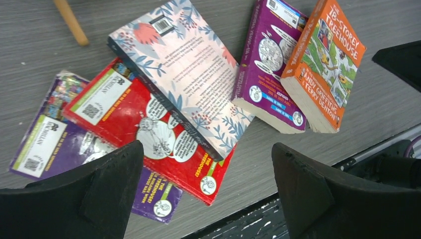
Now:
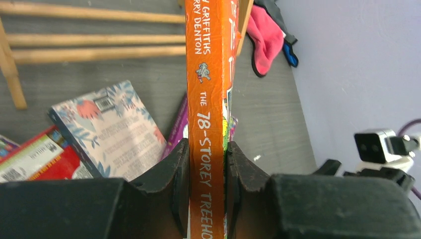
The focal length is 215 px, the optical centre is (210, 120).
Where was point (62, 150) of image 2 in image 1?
[130, 83]
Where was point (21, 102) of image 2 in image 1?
[82, 37]
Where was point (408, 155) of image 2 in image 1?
out of view
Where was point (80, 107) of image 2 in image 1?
[137, 32]
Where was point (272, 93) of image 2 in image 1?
out of view
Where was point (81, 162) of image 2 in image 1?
[151, 94]
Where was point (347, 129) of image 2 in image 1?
out of view
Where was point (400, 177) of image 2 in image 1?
out of view
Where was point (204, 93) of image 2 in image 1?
out of view
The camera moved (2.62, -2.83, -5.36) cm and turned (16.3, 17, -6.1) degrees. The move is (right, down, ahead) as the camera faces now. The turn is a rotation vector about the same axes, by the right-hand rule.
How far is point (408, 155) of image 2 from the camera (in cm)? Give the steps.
In image 1: out of view, so can't triangulate
Estimated depth ~ 25.5 cm
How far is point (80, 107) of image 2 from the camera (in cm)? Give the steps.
In image 1: (137, 32)
Lens distortion: small
With the camera's turn undone = (137, 32) rotated by (-16.3, -17, 6.1) degrees = (73, 79)
Shift in y = 79 - 107 = -28 px
Pixels from centre = 79 - 120 = -41 px
Depth = (focal length * move down - pixels from centre * move ahead) / shift = (215 * (-2.83) - (-41) * (-5.36)) / (-28) = (-608.45 - 219.76) / (-28) = -828.21 / (-28) = 29.6 cm
